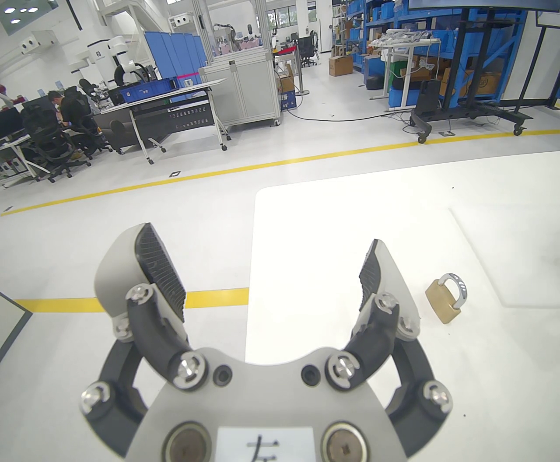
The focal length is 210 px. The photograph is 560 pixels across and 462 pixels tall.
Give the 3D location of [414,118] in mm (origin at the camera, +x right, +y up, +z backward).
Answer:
(1482, 1173, -2085)

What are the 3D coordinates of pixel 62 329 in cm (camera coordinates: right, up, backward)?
(-130.4, -60.8, -120.6)

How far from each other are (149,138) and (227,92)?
1305 mm

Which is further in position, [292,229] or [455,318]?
[292,229]

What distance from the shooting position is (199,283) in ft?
4.260

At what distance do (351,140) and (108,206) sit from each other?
2819mm

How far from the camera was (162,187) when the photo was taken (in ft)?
7.584

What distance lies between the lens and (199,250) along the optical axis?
1507mm

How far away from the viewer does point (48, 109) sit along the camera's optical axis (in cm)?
310.9

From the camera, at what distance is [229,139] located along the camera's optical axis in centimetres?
302.6

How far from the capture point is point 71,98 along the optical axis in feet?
11.201

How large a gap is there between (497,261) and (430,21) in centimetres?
512.1

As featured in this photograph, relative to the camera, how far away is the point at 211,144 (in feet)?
9.863

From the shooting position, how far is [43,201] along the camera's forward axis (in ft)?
9.073

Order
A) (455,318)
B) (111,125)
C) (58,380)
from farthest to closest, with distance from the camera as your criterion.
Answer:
(111,125) → (58,380) → (455,318)

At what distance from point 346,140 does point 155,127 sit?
102.43 inches

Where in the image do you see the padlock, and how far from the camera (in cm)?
(443, 299), 24.5 cm

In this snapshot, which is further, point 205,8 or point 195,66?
point 195,66
